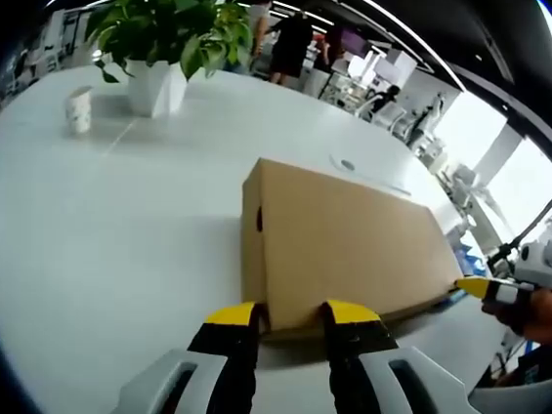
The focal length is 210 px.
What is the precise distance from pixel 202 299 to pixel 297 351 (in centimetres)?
10.6

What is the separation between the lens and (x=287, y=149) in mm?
425

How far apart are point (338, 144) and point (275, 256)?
50.7cm

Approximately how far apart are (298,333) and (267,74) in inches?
121.76

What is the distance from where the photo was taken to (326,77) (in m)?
2.35

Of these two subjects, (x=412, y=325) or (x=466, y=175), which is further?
(x=466, y=175)

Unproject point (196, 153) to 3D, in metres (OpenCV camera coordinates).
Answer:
(-0.133, -0.089, 0.320)

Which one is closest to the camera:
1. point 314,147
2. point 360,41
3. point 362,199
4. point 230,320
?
point 230,320

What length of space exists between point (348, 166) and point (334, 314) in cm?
44.2

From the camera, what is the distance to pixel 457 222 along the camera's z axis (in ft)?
1.92

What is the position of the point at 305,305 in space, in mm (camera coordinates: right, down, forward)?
(17, 59, 115)

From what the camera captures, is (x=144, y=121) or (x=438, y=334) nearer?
(x=438, y=334)

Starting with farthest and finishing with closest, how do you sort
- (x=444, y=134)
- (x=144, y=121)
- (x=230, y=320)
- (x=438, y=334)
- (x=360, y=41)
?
(x=444, y=134) > (x=360, y=41) > (x=144, y=121) > (x=438, y=334) > (x=230, y=320)

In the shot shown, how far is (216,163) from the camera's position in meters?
0.32

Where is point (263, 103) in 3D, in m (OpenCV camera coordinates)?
(-0.044, -0.317, 0.583)

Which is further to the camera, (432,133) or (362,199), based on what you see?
(432,133)

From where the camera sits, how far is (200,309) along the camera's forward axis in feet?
0.56

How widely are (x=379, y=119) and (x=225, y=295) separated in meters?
3.09

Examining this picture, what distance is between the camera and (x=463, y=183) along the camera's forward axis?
2.64 metres

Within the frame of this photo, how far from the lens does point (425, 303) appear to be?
156mm

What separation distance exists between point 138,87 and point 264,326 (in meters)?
0.45

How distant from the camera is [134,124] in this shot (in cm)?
32.0

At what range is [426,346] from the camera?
198 millimetres
